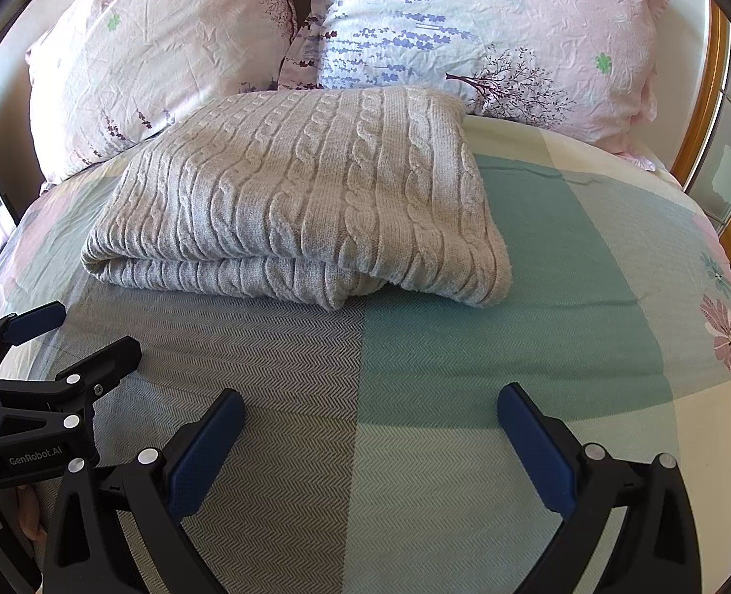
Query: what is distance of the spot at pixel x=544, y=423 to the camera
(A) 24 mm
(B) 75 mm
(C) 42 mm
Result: B
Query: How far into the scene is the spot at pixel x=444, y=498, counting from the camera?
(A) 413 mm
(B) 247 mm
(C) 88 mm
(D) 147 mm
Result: C
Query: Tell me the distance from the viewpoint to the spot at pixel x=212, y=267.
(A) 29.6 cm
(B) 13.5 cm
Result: B
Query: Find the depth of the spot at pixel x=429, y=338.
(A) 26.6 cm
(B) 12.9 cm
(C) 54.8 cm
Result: B
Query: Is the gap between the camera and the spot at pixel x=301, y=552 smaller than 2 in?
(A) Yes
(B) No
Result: B
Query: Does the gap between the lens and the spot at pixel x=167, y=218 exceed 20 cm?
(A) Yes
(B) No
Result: B
